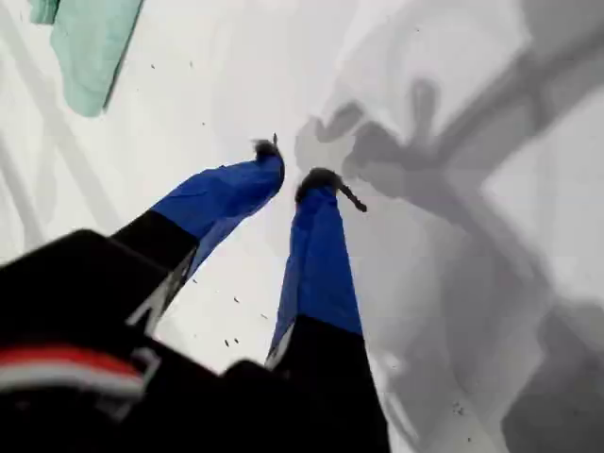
Operator: What's the camera depth reading for point x=204, y=331?
Robot: The depth is 277 mm.
Operator: Point x=226, y=342 vs point x=385, y=92: is the first one farther from the camera?
Robot: Yes
Operator: Report the depth value at point x=71, y=165.
Robot: Roughly 351 mm.
Operator: What's the z-distance of point x=461, y=379 from the camera?
Robot: Its depth is about 168 mm.
